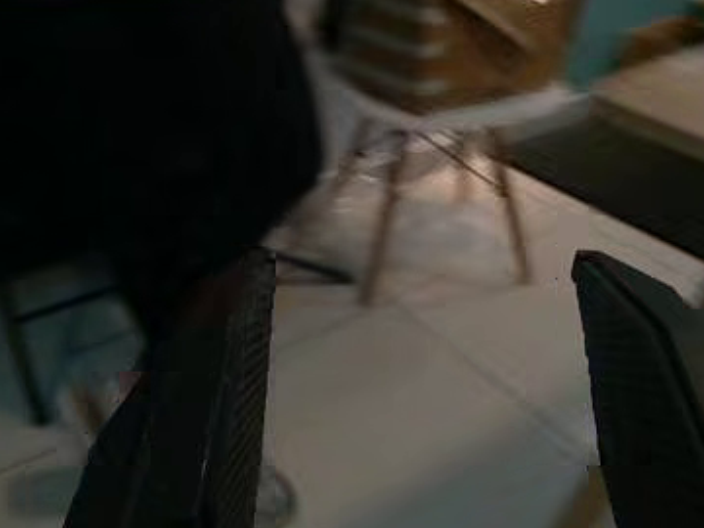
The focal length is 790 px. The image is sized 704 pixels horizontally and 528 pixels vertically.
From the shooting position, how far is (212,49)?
90.4cm

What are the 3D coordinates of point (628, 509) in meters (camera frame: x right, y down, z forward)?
(0.031, 0.027, 0.092)

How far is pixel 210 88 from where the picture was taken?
3.013ft

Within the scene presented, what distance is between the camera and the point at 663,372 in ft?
0.27

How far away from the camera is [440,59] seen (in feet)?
4.02

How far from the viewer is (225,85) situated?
915mm

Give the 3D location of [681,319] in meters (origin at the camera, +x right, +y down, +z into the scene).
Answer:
(0.036, 0.006, 0.088)

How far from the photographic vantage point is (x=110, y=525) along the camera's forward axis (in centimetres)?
7.1

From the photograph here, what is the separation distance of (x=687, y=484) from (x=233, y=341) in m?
0.05

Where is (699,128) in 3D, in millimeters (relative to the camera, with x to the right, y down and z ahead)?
(261, -103, 590)

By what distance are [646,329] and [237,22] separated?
883 mm

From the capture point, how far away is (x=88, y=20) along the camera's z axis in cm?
86.8

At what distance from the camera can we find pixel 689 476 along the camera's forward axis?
0.251ft

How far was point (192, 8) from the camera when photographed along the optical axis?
0.89 m
